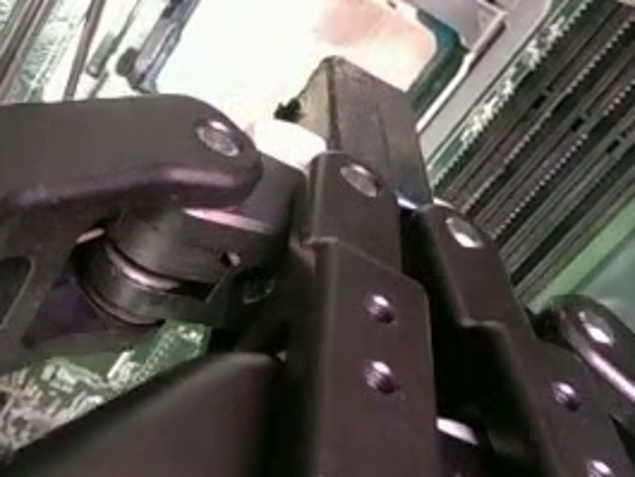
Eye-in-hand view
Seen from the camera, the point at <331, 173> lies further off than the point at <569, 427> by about 3 cm.
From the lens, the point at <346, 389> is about 8 cm away.
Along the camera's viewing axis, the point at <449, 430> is 10 cm out.
